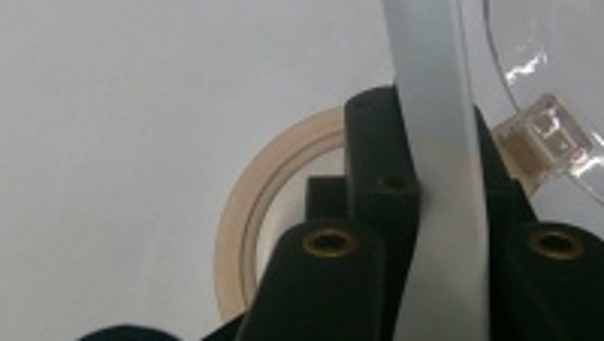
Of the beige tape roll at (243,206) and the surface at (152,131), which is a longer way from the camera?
surface at (152,131)
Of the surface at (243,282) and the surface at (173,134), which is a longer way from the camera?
surface at (173,134)
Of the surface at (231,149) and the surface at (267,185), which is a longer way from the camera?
surface at (231,149)
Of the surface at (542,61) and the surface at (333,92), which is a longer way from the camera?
surface at (333,92)
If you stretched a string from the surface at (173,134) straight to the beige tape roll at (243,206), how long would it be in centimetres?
10.7
